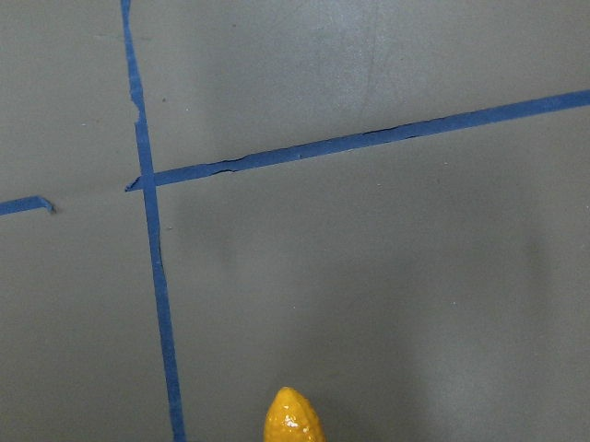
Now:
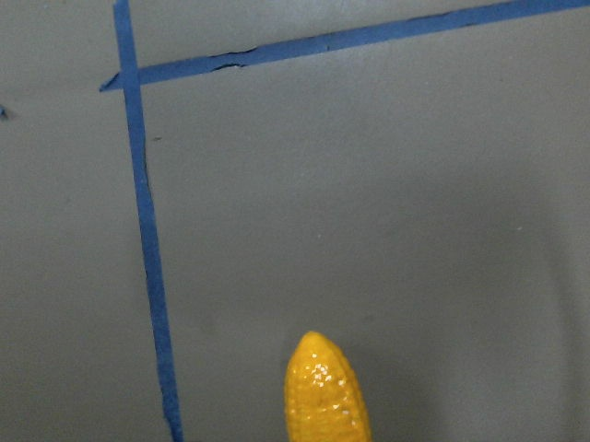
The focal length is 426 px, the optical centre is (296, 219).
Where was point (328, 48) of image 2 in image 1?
[300, 156]
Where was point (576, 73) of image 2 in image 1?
[500, 174]
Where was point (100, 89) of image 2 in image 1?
[126, 190]
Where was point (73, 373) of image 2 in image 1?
[104, 414]
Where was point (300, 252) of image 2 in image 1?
[279, 320]
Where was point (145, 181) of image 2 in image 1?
[159, 262]
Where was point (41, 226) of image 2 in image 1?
[80, 297]
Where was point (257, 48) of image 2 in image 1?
[245, 157]
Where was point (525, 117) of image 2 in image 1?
[458, 211]
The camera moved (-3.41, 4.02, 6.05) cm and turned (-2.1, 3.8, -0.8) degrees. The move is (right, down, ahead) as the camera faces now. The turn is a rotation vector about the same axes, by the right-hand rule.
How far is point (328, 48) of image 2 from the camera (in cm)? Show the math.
In image 1: (300, 156)
Lens distortion: small
With the camera's turn undone = (300, 156) rotated by (2.1, -3.8, 0.8) degrees = (273, 140)
Parallax in y = 140 - 48 = 92 px
Pixels from centre = 140 - 219 = -79 px
Depth = (focal length × move down - pixels from centre × move ahead) / parallax = (426 × 4.02 - (-79) × 6.05) / 92 = (1712.52 - (-477.95)) / 92 = 2190.47 / 92 = 23.8 cm
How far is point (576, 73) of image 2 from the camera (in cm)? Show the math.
In image 1: (500, 174)
Lens distortion: small
With the camera's turn undone = (500, 174) rotated by (2.1, -3.8, 0.8) degrees = (468, 162)
Parallax in x = 468 - 576 = -108 px
Pixels from centre = 468 - 296 = 172 px
Depth = (focal length × move right - pixels from centre × move ahead) / parallax = (426 × (-3.41) - 172 × 6.05) / (-108) = (-1452.66 - 1040.6) / (-108) = -2493.26 / (-108) = 23.1 cm
